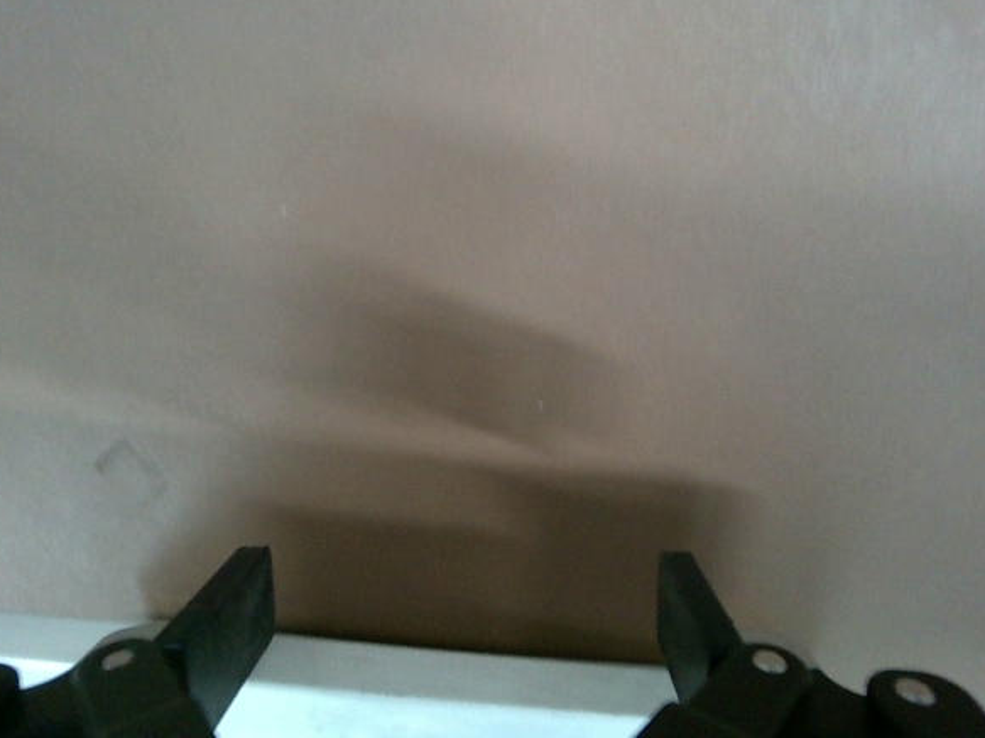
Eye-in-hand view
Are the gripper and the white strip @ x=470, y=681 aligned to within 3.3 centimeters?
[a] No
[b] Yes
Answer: a
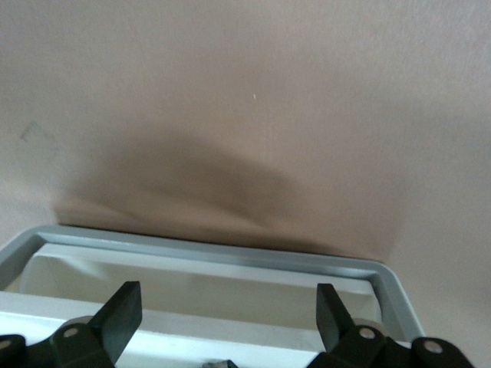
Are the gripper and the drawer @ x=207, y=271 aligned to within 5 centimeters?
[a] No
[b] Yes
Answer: b
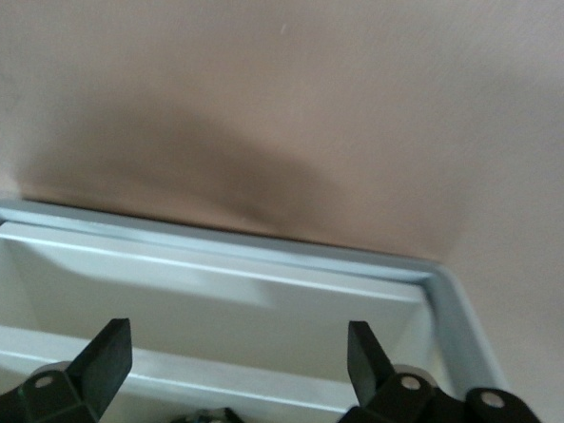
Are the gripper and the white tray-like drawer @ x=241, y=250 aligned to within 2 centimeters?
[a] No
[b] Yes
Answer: a
